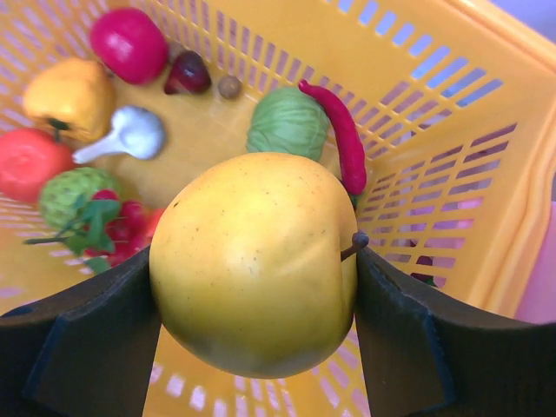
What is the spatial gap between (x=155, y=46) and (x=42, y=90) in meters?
0.122

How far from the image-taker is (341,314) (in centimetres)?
11.0

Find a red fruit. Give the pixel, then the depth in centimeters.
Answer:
(129, 43), 35.0 centimeters

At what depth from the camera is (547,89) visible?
21.9 cm

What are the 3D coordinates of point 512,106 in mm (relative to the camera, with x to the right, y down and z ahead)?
(175, -73, 245)

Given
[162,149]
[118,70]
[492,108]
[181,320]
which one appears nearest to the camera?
[181,320]

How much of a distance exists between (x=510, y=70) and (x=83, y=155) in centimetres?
37.7

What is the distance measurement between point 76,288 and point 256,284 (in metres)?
0.049

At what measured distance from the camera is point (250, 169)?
4.41 inches

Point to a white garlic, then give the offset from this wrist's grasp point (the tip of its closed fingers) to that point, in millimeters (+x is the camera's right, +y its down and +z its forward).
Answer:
(130, 135), offset (-158, -101, 234)

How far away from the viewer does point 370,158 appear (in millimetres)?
421

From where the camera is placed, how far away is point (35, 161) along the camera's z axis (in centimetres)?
33.4

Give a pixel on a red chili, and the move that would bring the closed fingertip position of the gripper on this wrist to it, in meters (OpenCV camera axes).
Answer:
(340,130), offset (0.077, -0.101, 0.217)

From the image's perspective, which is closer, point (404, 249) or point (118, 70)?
point (404, 249)

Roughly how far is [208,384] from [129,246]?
0.488 feet

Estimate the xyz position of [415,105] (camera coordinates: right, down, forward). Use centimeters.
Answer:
(12.7, -9.1, 30.4)

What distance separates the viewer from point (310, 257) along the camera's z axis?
0.101 metres

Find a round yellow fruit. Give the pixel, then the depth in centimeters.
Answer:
[243, 226], 9.9 centimeters

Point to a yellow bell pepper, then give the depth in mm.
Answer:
(69, 95), 335 mm

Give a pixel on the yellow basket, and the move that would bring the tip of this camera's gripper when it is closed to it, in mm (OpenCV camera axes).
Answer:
(452, 104), offset (155, -105, 133)

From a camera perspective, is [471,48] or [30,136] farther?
[30,136]

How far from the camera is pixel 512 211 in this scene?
199 mm

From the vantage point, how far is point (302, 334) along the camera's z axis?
10.2 cm
